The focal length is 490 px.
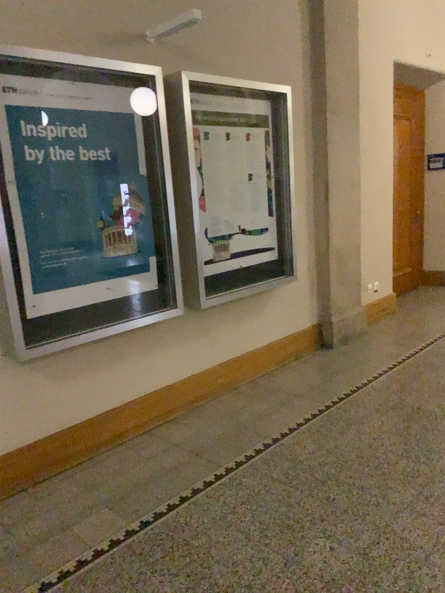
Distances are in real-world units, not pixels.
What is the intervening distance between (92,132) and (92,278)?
2.64ft

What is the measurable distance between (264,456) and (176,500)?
581 mm

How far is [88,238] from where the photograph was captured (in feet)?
8.96

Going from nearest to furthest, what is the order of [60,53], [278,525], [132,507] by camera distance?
1. [278,525]
2. [132,507]
3. [60,53]

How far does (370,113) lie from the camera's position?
4906 mm

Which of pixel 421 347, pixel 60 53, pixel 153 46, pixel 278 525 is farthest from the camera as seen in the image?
pixel 421 347

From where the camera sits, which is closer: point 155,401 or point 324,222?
point 155,401

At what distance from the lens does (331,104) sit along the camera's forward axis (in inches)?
167

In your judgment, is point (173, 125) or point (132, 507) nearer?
point (132, 507)

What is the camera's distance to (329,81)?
421 cm

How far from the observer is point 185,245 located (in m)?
3.18

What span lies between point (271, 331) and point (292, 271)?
53 cm

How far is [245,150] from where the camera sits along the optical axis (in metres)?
3.58

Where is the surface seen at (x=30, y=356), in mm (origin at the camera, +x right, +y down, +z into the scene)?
(-984, 343, 2521)

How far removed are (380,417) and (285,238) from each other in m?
1.58

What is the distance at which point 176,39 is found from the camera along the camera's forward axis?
3123 millimetres

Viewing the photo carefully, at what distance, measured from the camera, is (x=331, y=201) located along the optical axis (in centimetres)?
431

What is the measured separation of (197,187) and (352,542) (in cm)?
223

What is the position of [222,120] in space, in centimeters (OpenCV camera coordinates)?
(1, -117, 338)

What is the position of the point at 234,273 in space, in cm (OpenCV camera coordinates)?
(9, -12, 359)

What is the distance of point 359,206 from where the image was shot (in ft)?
15.5

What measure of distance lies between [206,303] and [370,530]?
1.73m

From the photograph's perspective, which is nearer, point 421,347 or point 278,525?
point 278,525
